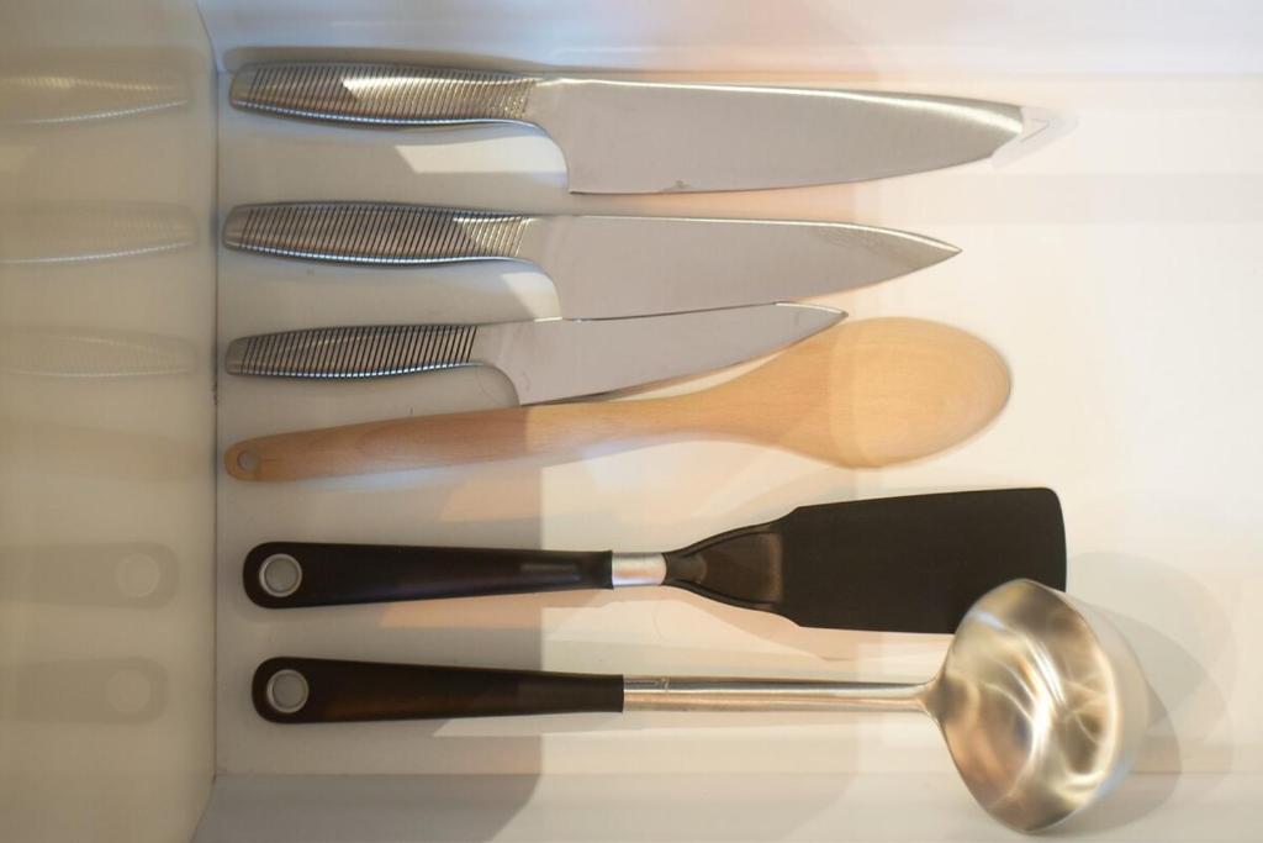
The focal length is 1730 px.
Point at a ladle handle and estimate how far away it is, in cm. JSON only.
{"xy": [530, 691], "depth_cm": 67.0}
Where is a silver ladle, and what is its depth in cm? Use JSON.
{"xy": [987, 700], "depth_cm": 68.8}
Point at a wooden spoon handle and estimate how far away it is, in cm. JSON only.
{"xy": [439, 441], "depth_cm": 68.7}
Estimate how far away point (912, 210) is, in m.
0.72
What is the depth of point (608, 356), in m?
0.69
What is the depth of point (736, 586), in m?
0.69
